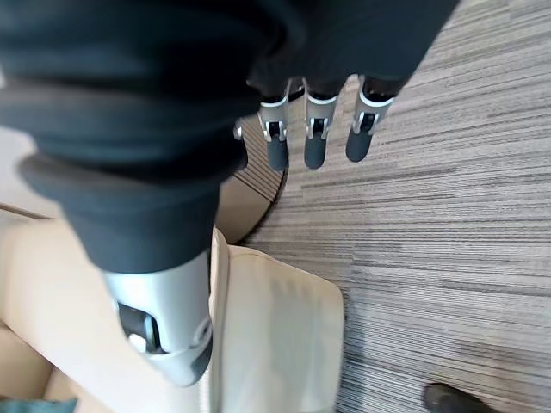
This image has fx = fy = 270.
### Please tell me whether pixel column 265, row 171 or pixel column 151, row 173 is farther from the camera.
Pixel column 265, row 171

### Straight-line distance, pixel column 151, row 173 to pixel column 422, row 229?
Approx. 68.1 cm

### What's the camera's distance to pixel column 451, row 363?
Approx. 51.5 cm

### camera to pixel column 320, row 140 longer than camera to pixel column 413, row 197?
No

### How far from pixel column 451, row 363 is pixel column 413, row 197?
Approx. 35.1 cm

